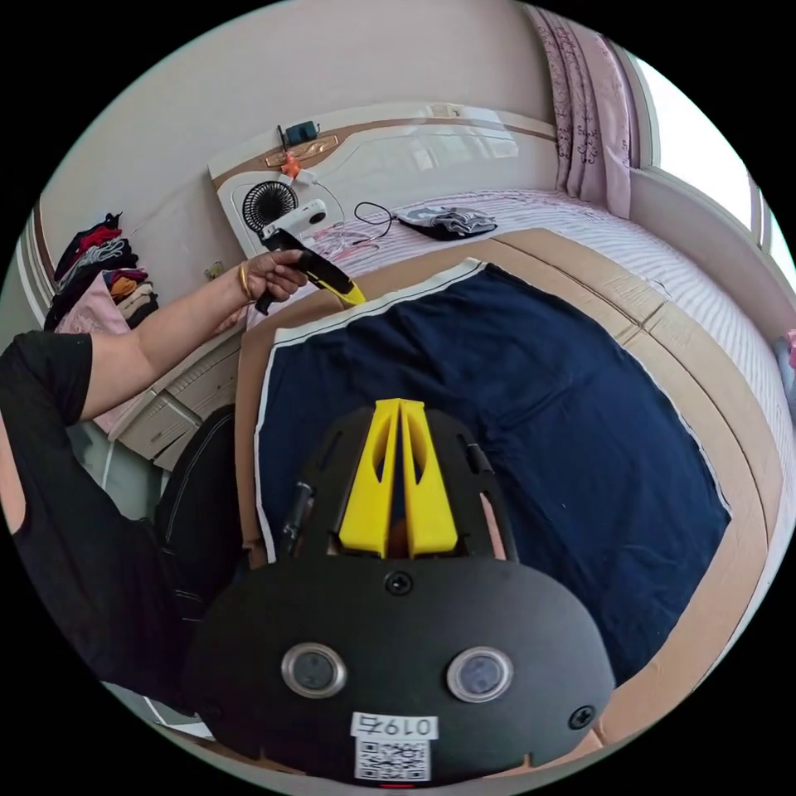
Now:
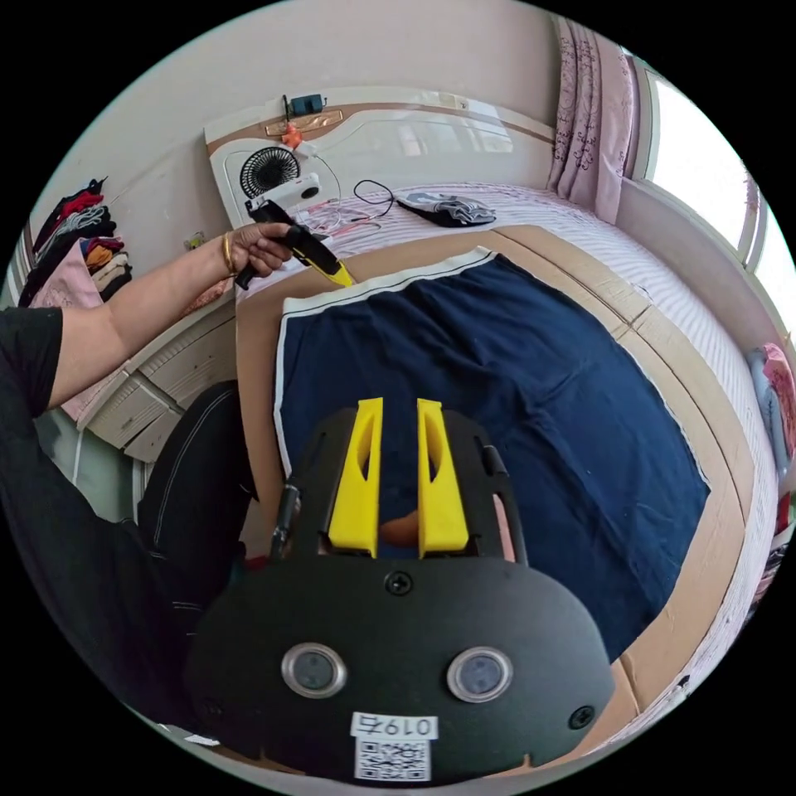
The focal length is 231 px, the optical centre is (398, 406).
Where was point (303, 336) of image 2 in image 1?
[287, 364]
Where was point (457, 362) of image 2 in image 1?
[419, 386]
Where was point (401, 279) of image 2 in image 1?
[384, 303]
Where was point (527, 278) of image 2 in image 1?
[520, 286]
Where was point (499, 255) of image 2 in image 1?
[490, 265]
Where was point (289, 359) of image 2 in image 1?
[274, 386]
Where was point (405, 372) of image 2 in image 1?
[367, 398]
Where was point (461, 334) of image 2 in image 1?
[430, 355]
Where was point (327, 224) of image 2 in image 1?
[330, 249]
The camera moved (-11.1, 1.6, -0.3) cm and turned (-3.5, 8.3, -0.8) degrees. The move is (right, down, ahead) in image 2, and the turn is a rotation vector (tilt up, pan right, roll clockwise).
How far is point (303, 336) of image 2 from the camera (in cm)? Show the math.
Same point in image 1: (287, 364)
Lens distortion: too large to triangulate
Depth by eye ~ 40.6 cm
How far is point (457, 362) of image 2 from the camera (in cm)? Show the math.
Same point in image 1: (419, 386)
Lens distortion: small
With the camera's turn undone = (419, 386) rotated by (3.5, -8.3, 0.8) degrees = (386, 372)
Parallax in x = 386 - 457 = -71 px
Pixels from centre = 386 - 398 = -12 px
Depth = (focal length * move right - pixels from centre * move ahead) / parallax = (231 * (-11.1) - (-12) * (-0.3)) / (-71) = (-2564.1 - 3.6) / (-71) = -2567.7 / (-71) = 36.2 cm
